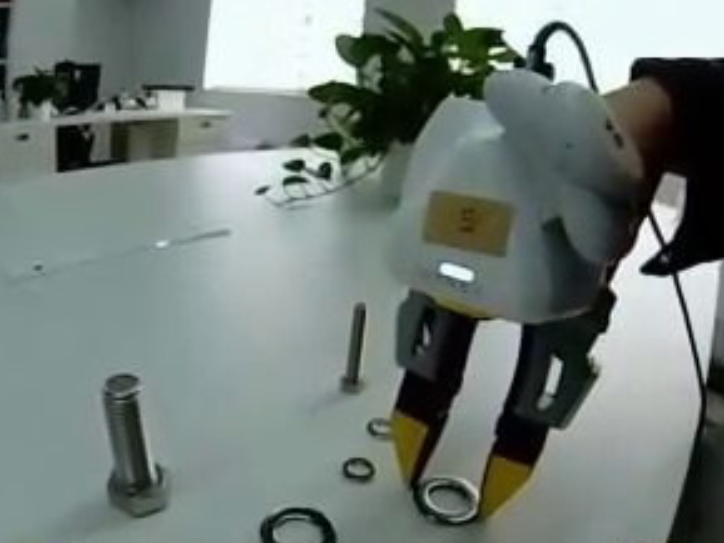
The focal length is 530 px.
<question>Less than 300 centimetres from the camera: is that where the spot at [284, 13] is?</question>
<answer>No</answer>
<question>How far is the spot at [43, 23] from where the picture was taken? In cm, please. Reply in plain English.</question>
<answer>The spot at [43, 23] has a depth from the camera of 427.0 centimetres.</answer>
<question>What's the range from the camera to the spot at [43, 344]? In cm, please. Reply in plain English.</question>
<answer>The distance between the camera and the spot at [43, 344] comes out to 35.5 centimetres.</answer>
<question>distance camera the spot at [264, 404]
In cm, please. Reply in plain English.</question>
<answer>Seen from the camera, the spot at [264, 404] lies at a depth of 32.3 centimetres.</answer>
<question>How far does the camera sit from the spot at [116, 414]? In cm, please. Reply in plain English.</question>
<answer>The spot at [116, 414] is at a depth of 20.6 centimetres.</answer>
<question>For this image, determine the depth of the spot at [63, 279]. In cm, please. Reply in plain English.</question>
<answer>From where the picture was taken, the spot at [63, 279] is about 47.9 centimetres away.</answer>
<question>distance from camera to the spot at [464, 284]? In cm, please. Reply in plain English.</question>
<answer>Measured from the camera, the spot at [464, 284] is 14.9 centimetres away.</answer>
